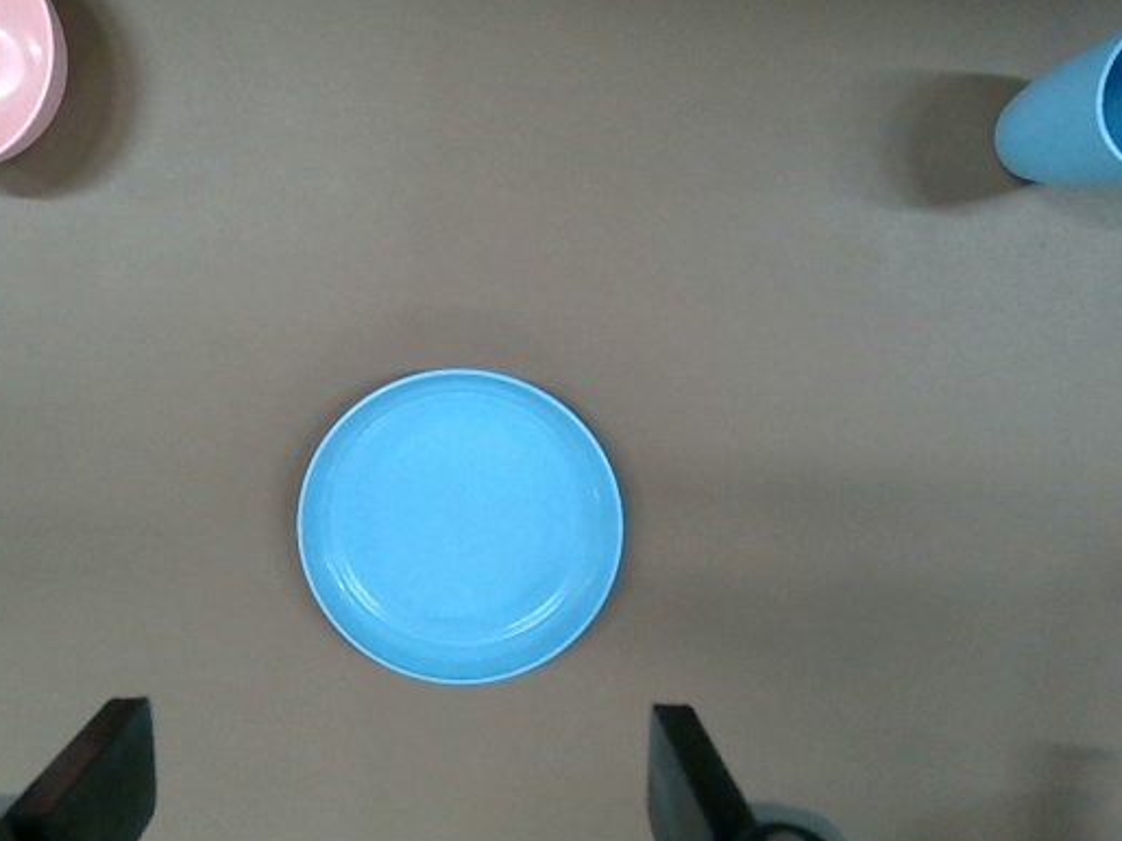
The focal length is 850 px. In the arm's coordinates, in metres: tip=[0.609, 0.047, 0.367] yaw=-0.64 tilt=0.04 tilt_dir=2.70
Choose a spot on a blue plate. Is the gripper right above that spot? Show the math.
Blue plate: at (462, 517)
Where the gripper would land: (464, 441)
Offset right in the image ~ -0.001 m
Offset up in the image ~ -0.048 m
Image right, in the arm's axes = (cos(yaw), sin(yaw)) = (cos(-0.64), sin(-0.64)) = (0.802, -0.597)
Image up, in the arm's axes = (-sin(yaw), cos(yaw)) = (0.597, 0.802)
Move = offset right * image right + offset up * image up = -0.001 * (0.802, -0.597) + (-0.048) * (0.597, 0.802) = (-0.029, -0.038) m
New position = tip + move = (0.609, 0.047) + (-0.029, -0.038) = (0.580, 0.009) m
Distance to move = sqrt((-0.029)**2 + (-0.038)**2) = 0.048 m
Lined up (within 0.02 m)? 0.048 >= 0.02, so no
